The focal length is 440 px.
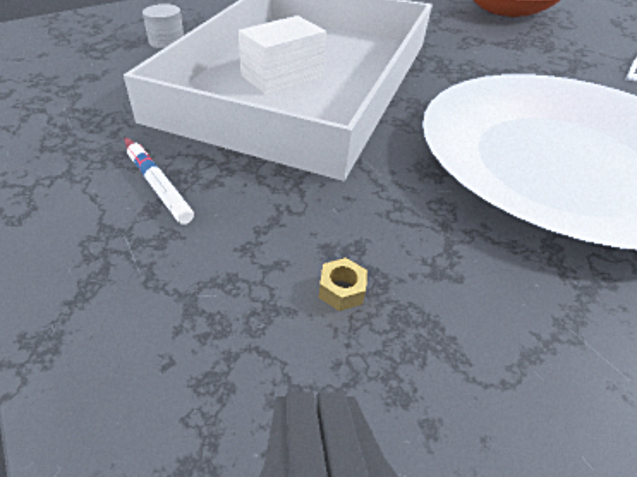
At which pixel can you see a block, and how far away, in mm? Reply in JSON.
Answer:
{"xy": [282, 54], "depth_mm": 402}

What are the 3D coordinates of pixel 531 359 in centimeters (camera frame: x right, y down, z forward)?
(11.0, 6.3, 24.4)

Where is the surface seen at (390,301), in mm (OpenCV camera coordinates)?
(40, 37, 263)

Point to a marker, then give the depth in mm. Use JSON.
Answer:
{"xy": [158, 182], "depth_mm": 305}

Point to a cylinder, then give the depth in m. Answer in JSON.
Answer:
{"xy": [163, 24], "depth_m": 0.470}

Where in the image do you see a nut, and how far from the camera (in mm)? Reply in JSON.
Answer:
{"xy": [342, 275], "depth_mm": 266}

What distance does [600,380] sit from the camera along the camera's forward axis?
9.40 inches

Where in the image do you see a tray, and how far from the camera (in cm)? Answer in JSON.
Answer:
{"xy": [325, 96], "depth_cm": 42.2}

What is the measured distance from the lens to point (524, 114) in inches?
16.24

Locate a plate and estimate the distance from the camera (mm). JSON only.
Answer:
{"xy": [593, 162], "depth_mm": 368}

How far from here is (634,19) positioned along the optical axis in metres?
0.608

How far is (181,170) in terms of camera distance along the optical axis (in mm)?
334

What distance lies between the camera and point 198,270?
26.7 cm

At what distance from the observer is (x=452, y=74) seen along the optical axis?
1.555 ft

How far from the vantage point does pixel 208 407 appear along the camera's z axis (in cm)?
20.9

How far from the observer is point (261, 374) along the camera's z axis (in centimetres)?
22.3
